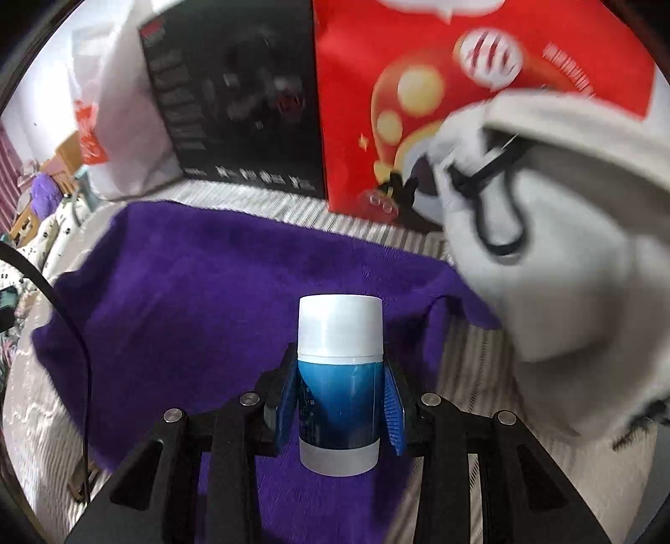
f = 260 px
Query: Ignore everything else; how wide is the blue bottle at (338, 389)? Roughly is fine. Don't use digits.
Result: Three centimetres
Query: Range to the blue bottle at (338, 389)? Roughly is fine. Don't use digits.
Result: Nine centimetres
